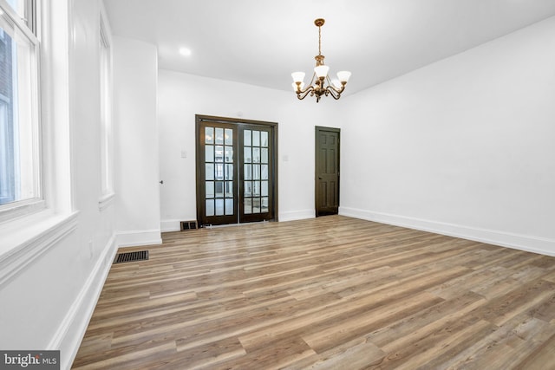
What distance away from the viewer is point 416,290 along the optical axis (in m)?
2.27

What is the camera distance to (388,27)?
329cm

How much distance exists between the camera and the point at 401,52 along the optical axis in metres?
4.01

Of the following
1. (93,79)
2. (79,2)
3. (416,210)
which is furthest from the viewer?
(416,210)

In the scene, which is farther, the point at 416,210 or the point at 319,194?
the point at 319,194

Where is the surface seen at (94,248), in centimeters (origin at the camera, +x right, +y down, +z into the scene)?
(-162, 56, 215)

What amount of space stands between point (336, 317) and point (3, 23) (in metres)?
2.53

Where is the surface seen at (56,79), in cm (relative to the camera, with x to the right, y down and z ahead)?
(-135, -65, 149)

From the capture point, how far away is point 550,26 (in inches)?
126

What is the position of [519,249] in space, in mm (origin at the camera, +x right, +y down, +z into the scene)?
(3444, 915, 3475)

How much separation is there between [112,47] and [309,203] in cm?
473

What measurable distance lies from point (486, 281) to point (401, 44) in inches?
134

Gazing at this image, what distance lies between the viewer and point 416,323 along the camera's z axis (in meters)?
1.77

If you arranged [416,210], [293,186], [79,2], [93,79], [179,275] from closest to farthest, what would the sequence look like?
1. [79,2]
2. [93,79]
3. [179,275]
4. [416,210]
5. [293,186]

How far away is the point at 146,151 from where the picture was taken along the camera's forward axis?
145 inches

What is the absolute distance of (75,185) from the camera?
1617mm

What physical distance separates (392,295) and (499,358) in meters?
0.79

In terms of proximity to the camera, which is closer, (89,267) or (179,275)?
(89,267)

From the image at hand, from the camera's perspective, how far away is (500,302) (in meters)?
2.06

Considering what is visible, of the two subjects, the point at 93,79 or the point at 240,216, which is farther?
the point at 240,216

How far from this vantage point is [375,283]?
240 cm

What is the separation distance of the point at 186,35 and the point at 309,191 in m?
4.05

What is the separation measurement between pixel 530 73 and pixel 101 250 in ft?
19.1
